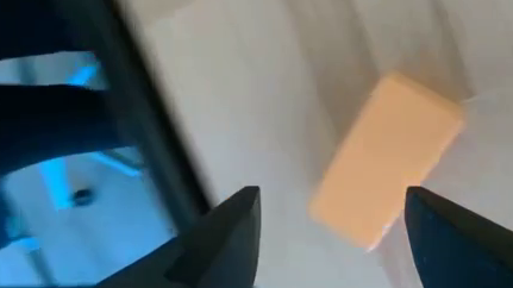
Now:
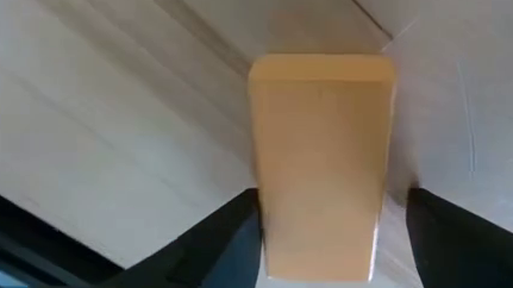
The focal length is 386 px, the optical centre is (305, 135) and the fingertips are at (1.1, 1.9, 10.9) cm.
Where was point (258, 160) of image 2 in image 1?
[348, 136]
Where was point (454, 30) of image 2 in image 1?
out of view
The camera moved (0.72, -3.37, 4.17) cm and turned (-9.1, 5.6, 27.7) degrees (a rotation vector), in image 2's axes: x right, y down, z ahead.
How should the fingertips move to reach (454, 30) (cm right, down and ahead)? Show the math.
In image 1: out of view, so can't triangulate
Estimated depth ≈ 8.9 cm
Right of the camera = (x - centre x) · depth / focal length = (454 - 305) · 8.9 / 386 = 3.4 cm
Down from the camera = (y - centre y) · depth / focal length = (30 - 135) · 8.9 / 386 = -2.4 cm
Offset = (right, down, depth) - fingertips = (3.4, -2.4, 8.9) - (1.1, 1.9, 10.9) = (2.3, -4.3, -2.0) cm
If I closed now, would that point be between the fingertips? no
